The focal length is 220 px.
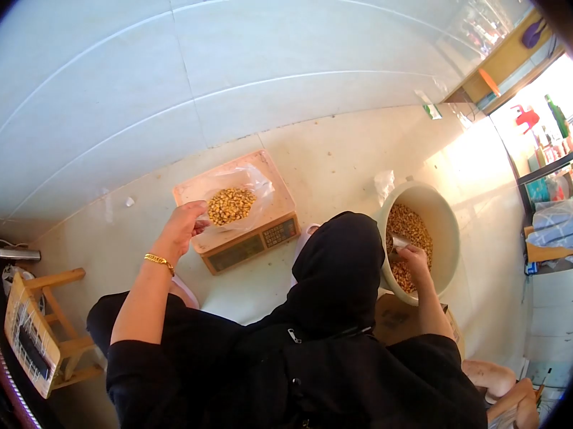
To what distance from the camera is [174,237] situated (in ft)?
1.07

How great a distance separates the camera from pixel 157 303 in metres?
0.27

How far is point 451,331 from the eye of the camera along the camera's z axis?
328 millimetres

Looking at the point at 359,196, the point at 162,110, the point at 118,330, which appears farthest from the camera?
the point at 359,196

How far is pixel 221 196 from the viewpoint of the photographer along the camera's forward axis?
62.3 cm

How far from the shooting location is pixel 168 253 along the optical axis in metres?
0.31

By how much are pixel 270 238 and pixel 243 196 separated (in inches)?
6.37

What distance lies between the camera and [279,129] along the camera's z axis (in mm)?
870

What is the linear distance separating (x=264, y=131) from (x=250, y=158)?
224 mm

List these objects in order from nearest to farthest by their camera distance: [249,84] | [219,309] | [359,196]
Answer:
[249,84]
[219,309]
[359,196]

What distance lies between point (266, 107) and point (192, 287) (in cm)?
68.6

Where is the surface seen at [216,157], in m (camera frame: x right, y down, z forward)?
(-0.266, -0.222, 0.802)

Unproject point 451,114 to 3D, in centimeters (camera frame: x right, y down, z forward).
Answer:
(116.9, -70.6, 111.4)

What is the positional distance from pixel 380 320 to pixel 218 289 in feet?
1.85

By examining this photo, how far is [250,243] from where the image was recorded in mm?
693

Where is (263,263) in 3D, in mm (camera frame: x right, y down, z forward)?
(-78, 168, 738)

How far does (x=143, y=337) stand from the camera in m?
0.22

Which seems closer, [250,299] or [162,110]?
[162,110]

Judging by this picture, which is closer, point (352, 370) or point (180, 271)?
point (352, 370)

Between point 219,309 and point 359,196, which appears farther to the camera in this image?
point 359,196

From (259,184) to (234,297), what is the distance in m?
0.41

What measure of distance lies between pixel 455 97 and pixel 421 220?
144.5 cm

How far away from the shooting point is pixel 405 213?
669mm
